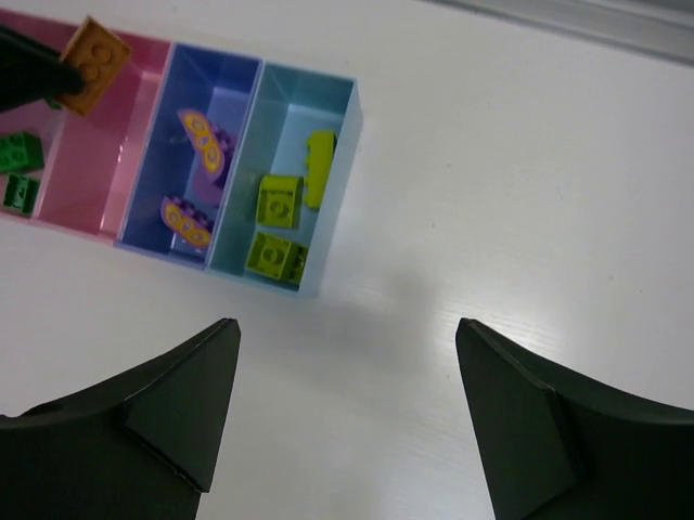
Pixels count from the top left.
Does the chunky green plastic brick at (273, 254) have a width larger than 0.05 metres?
no

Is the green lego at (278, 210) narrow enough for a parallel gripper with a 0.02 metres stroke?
no

